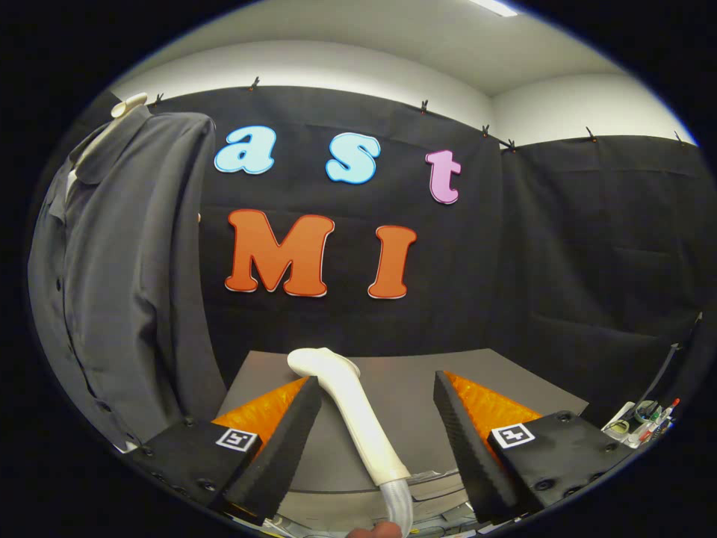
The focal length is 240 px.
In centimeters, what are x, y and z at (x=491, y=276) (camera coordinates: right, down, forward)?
(65.7, 4.0, 109.2)

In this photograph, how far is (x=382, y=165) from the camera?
920 mm

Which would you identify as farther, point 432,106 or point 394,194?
point 432,106

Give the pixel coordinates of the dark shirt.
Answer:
(125, 276)

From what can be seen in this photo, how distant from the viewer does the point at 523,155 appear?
102.6cm

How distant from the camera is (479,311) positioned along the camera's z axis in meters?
1.091

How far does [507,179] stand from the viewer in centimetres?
109.9

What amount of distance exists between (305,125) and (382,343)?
1107 mm

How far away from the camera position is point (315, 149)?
85.1 centimetres

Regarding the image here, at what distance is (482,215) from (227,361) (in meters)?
1.357

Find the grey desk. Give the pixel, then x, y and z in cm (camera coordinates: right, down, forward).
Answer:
(401, 378), at (7.4, 22.4, 39.1)

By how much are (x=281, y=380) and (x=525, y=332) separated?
1098mm

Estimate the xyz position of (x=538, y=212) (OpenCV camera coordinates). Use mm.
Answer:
(884, -338, 951)

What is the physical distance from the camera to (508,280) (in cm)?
105.9

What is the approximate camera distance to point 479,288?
1.080m

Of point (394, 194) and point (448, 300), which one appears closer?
point (394, 194)

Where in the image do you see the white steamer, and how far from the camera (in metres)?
(350, 408), 0.235 metres

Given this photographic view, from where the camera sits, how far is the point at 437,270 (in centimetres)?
101.7

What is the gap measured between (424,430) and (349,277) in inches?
28.20

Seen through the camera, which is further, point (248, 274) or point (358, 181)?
point (358, 181)
